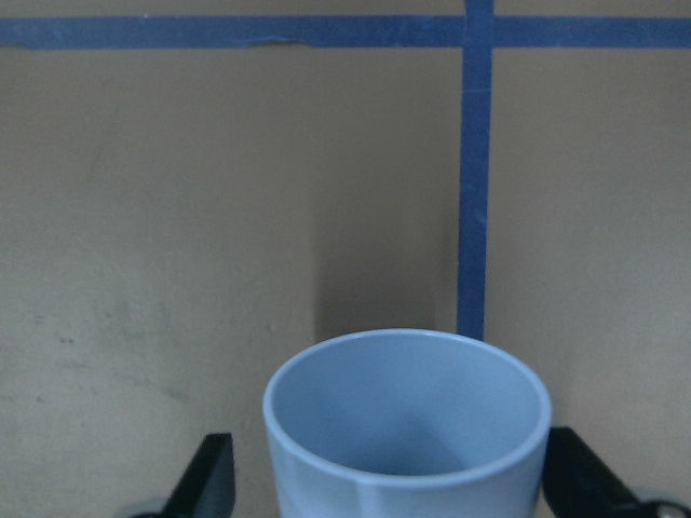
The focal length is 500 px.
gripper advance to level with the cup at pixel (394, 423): 13 millimeters.
